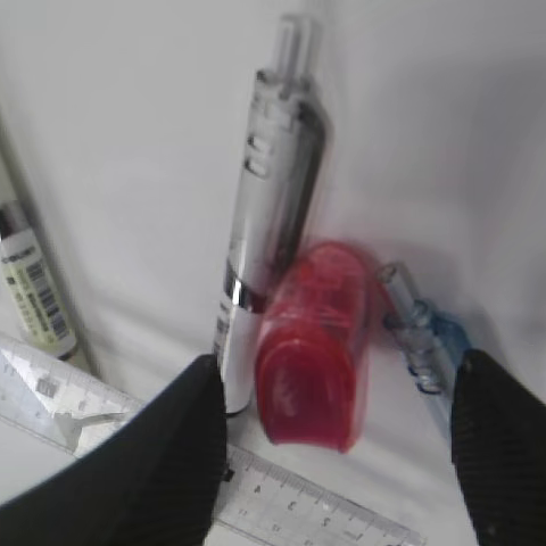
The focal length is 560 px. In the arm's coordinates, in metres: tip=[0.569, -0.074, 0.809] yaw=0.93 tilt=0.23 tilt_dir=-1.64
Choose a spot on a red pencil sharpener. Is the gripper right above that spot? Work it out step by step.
Red pencil sharpener: pixel (312, 347)
Where the gripper would land: (334, 368)
Error right in the image ~ -0.002 m
Error up in the image ~ 0.019 m
Image right, in the arm's axes = (cos(yaw), sin(yaw)) = (cos(0.93), sin(0.93)) = (0.598, 0.802)
Image up, in the arm's axes = (-sin(yaw), cos(yaw)) = (-0.802, 0.598)
Move = error right * image right + error up * image up = -0.002 * (0.598, 0.802) + 0.019 * (-0.802, 0.598) = (-0.016, 0.010) m
New position = tip + move = (0.569, -0.074) + (-0.016, 0.010) = (0.553, -0.064) m
Distance to move = sqrt((-0.016)**2 + 0.010**2) = 0.019 m
Lined up (within 0.02 m)? 0.019 < 0.02, so yes
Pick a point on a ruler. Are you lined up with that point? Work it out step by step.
Ruler: pixel (258, 499)
Where the gripper would land: (334, 368)
Error right in the image ~ -0.019 m
Error up in the image ~ -0.049 m
Image right, in the arm's axes = (cos(yaw), sin(yaw)) = (cos(0.93), sin(0.93)) = (0.598, 0.802)
Image up, in the arm's axes = (-sin(yaw), cos(yaw)) = (-0.802, 0.598)
Move = error right * image right + error up * image up = -0.019 * (0.598, 0.802) + (-0.049) * (-0.802, 0.598) = (0.028, -0.045) m
New position = tip + move = (0.569, -0.074) + (0.028, -0.045) = (0.597, -0.119) m
Distance to move = sqrt(0.028**2 + (-0.045)**2) = 0.053 m
Lined up (within 0.02 m)? 0.053 >= 0.02, so no
